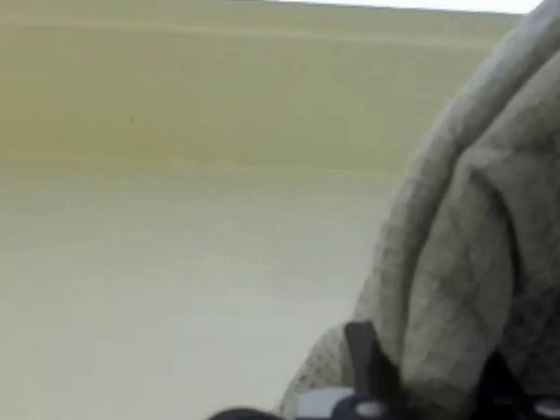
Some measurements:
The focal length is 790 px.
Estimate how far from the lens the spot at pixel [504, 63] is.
13.8cm
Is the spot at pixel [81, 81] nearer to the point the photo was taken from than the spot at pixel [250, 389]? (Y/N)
N
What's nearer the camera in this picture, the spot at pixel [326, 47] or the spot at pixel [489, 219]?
the spot at pixel [489, 219]
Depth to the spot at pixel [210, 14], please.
37.1cm
